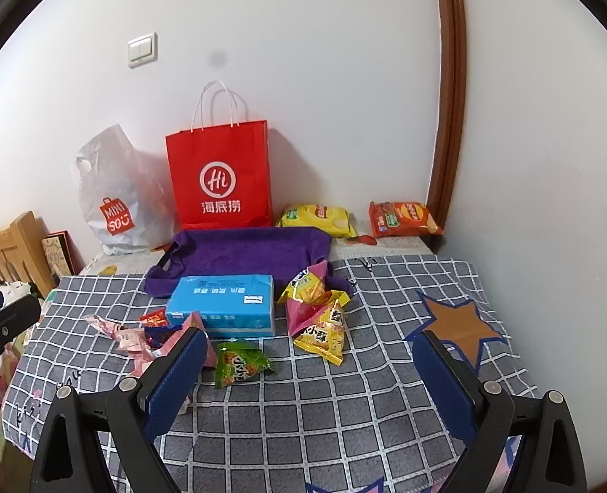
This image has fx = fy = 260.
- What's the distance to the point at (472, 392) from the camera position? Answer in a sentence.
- The estimated depth of the point at (472, 392) from the camera is 58 millimetres.
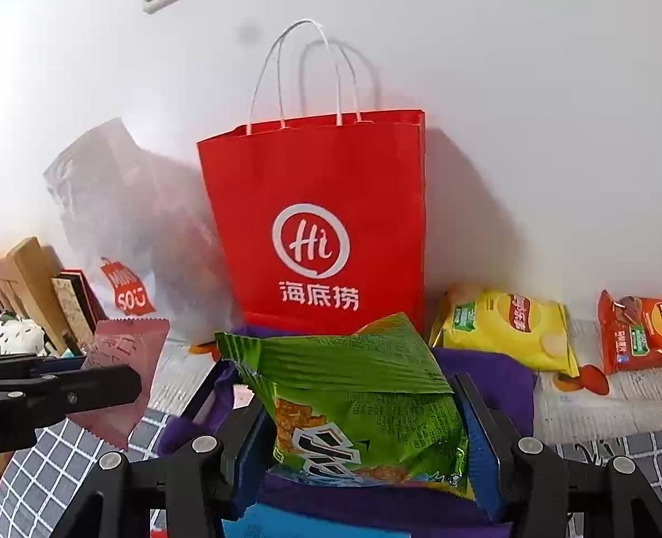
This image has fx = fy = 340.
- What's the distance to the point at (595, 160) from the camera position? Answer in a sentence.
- The estimated depth of the point at (595, 160) from the camera is 291 millimetres.
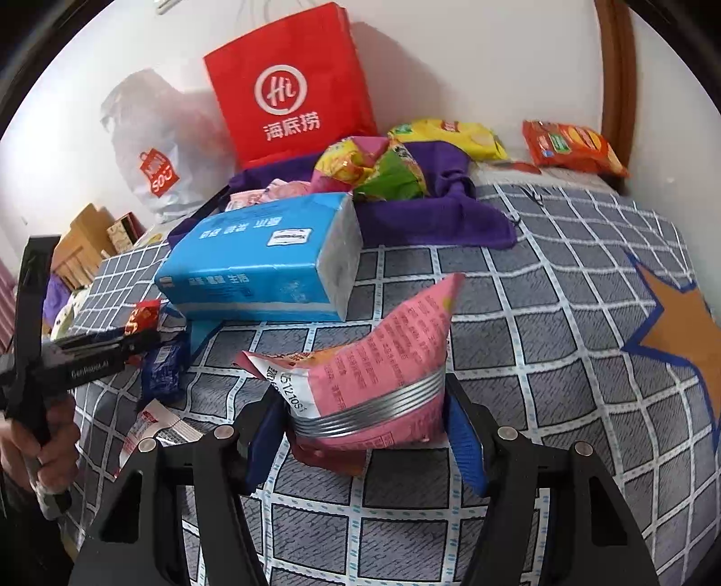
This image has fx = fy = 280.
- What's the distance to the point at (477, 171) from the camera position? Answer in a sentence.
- The estimated depth of the point at (477, 171) from the camera is 312 millimetres.
